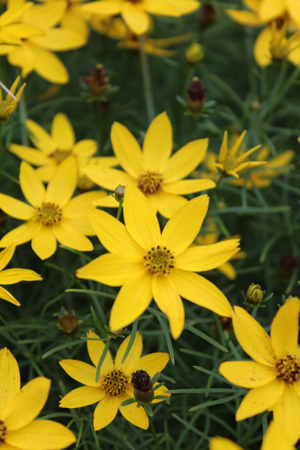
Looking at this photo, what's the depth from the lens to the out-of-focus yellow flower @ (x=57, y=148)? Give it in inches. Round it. 12 inches
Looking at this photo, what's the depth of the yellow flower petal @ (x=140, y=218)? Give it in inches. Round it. 10 inches
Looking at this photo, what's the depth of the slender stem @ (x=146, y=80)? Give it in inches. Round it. 14 inches
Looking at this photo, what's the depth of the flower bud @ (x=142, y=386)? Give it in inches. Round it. 9 inches
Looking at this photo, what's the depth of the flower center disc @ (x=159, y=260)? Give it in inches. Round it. 9 inches
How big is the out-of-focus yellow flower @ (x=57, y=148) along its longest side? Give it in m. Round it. 0.04 meters
